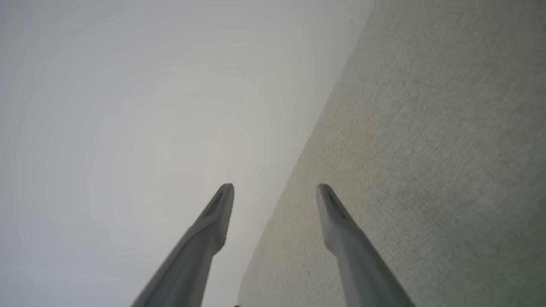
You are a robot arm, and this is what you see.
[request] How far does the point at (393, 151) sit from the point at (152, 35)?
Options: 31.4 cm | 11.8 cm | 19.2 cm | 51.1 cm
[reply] 51.1 cm
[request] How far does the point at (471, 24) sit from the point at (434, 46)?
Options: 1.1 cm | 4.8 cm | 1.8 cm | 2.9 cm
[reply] 2.9 cm
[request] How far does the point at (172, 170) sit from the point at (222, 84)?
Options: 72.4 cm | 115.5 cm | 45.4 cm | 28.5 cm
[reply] 28.5 cm
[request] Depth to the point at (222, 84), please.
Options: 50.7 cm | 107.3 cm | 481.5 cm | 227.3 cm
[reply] 50.7 cm
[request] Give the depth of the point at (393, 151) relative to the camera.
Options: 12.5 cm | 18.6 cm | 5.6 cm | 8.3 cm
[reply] 18.6 cm
